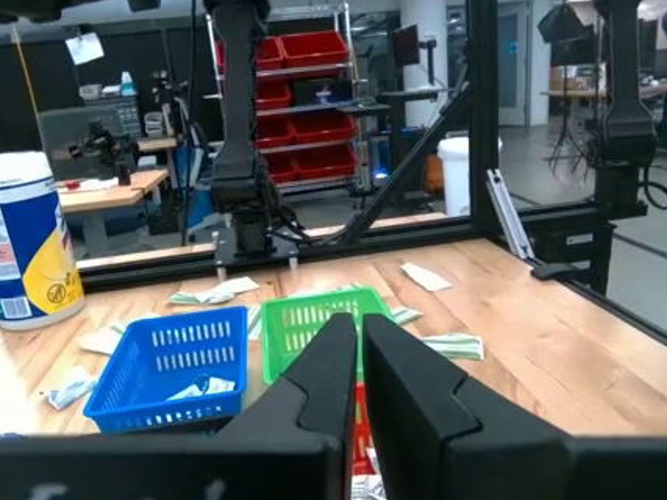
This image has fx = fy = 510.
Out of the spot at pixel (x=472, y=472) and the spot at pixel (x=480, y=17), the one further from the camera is the spot at pixel (x=480, y=17).
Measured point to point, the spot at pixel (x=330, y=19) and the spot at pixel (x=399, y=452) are 3.947 meters apart.
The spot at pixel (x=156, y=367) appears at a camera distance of 0.478 meters.
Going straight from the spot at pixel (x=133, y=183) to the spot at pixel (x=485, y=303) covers 1.892 meters.
